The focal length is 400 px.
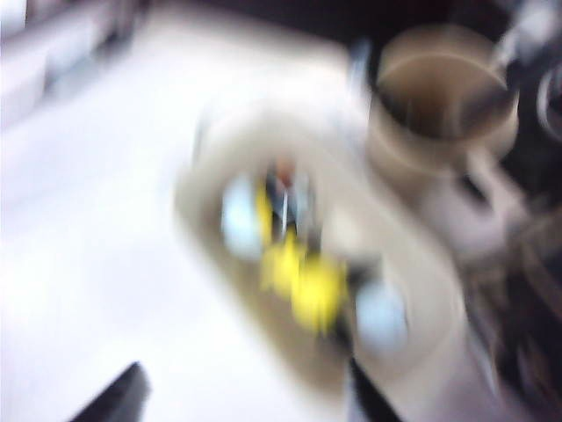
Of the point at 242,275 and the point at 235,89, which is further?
the point at 235,89

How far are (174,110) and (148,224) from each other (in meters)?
0.092

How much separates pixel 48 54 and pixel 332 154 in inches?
9.75

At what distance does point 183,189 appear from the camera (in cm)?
28.8

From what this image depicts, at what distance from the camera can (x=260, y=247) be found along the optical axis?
256mm

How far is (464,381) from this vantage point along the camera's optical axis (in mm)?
250

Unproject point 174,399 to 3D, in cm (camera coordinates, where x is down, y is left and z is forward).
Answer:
(11.8, 6.9, 24.9)

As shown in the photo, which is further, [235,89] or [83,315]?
[235,89]

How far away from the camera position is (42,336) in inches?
10.22

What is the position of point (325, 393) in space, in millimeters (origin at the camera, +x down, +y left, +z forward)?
(114, -24, 249)

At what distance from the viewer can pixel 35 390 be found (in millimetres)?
250

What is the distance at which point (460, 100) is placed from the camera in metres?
0.224

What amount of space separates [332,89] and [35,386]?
288 millimetres

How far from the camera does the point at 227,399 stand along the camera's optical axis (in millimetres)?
249

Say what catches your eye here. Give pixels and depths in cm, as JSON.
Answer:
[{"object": "yellow doll", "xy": [304, 278], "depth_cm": 24.2}]

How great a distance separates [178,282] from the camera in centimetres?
26.9

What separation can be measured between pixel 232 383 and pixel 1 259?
0.588 ft
